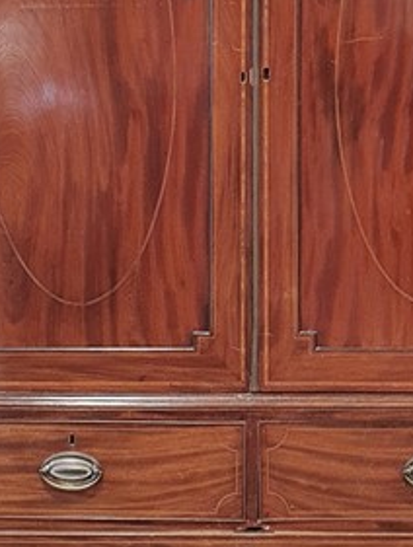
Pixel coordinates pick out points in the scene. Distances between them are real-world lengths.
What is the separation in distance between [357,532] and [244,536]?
19 centimetres

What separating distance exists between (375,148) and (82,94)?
1.62 ft

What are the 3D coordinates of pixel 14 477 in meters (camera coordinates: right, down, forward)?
(-0.33, 0.35, 2.10)

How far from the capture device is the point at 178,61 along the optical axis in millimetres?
1978

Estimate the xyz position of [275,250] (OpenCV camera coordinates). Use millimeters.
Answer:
(116, -39, 2018)

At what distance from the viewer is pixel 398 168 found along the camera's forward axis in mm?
1989

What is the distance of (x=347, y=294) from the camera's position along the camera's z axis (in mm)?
2032

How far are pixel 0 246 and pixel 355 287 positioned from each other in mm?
603

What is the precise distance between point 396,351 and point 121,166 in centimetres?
56

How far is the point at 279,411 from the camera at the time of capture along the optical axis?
80.7 inches

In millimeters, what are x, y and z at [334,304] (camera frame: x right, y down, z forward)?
(216, 53, 2038)

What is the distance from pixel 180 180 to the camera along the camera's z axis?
202 cm

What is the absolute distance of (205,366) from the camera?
2066mm

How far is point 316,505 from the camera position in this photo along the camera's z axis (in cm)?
208

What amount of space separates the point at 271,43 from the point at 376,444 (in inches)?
27.6

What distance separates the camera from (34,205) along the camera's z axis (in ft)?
6.69

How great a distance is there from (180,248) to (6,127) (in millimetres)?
353

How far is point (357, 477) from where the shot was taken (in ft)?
6.78
